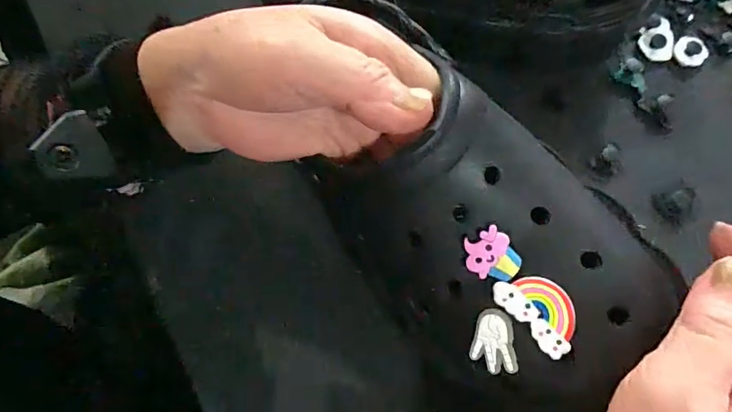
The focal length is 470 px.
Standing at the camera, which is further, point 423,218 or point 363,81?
point 423,218

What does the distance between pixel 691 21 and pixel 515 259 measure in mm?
306

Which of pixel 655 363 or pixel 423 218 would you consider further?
pixel 423 218

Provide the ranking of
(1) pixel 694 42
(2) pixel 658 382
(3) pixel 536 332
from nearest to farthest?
(2) pixel 658 382 → (3) pixel 536 332 → (1) pixel 694 42

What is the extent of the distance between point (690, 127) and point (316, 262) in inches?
11.06

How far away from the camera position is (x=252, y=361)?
27.2 cm

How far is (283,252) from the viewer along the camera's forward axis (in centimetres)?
26.9

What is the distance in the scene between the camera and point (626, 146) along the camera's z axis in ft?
1.06

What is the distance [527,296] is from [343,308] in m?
0.12

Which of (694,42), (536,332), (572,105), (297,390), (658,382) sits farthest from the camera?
(694,42)

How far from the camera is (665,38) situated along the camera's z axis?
0.35 meters

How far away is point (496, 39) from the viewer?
0.31m

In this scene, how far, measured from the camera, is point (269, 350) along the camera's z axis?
273 mm

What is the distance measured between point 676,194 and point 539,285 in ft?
0.59

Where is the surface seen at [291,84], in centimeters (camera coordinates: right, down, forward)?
(-2.7, -4.4, 17.1)

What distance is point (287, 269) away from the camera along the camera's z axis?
0.27m

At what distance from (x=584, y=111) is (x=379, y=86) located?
211 millimetres

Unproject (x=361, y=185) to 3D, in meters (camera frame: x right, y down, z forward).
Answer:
(-0.002, -0.011, 0.245)

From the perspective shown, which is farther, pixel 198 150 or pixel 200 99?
pixel 198 150

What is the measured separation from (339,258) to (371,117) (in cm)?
11.6

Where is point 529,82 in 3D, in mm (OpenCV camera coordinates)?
(109, -82, 313)

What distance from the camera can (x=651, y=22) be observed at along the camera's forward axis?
0.36m

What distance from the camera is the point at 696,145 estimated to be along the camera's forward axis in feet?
1.08
